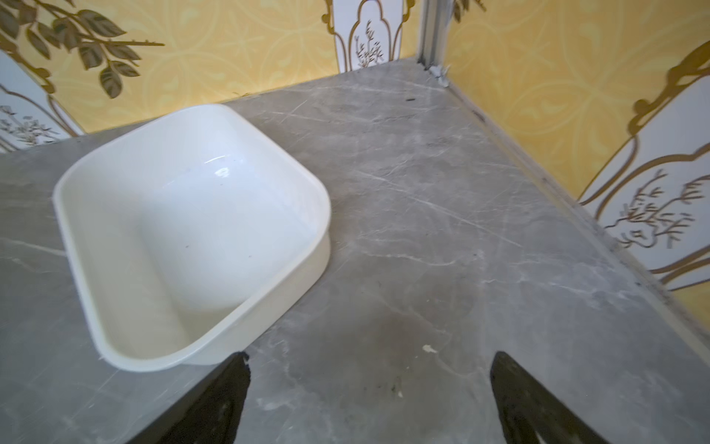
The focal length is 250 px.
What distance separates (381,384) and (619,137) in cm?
35.1

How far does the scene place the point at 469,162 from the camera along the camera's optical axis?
0.310m

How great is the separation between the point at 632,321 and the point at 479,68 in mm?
384

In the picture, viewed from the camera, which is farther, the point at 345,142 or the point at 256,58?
the point at 256,58

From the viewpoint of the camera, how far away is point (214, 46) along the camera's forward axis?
38.6cm

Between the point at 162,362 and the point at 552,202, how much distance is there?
355 mm

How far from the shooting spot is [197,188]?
310 mm

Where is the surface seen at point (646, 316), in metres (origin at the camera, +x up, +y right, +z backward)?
(-0.070, 0.229, -0.201)

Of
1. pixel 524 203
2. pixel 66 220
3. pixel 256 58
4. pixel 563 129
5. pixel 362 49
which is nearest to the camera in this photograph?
pixel 66 220

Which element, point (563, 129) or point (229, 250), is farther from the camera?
point (563, 129)

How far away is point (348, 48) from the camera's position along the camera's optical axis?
1.491 ft

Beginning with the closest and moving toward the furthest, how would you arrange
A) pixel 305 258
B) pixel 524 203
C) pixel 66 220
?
pixel 305 258
pixel 66 220
pixel 524 203

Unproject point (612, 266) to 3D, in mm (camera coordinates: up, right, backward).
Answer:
(-36, 226, -226)

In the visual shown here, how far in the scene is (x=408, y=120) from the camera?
36.6 centimetres

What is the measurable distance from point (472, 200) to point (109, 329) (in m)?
0.310

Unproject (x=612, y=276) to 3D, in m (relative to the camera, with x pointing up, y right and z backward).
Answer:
(-0.044, 0.221, -0.220)

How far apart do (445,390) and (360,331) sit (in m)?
0.073

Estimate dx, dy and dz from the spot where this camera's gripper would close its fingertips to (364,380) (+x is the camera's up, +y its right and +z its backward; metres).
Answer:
(-0.058, 0.001, -0.091)

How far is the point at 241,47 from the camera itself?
398 mm

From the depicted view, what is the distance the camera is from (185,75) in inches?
15.78

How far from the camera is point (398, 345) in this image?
198 mm

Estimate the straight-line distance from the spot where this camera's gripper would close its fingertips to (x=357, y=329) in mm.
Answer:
115

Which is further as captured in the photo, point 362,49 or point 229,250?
point 362,49

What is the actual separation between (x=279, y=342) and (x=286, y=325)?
13 millimetres

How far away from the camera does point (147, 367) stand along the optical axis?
0.446 ft

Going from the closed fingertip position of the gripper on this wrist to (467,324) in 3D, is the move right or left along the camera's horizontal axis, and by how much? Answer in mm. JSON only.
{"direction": "right", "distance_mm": 85}

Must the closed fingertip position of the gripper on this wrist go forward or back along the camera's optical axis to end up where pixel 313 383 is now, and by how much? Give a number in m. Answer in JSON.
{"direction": "forward", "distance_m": 0.091}
